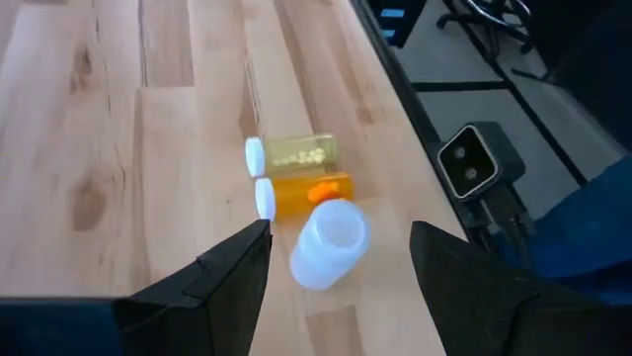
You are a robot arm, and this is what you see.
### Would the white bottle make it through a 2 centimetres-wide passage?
No.

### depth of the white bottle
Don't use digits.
Fifteen centimetres.

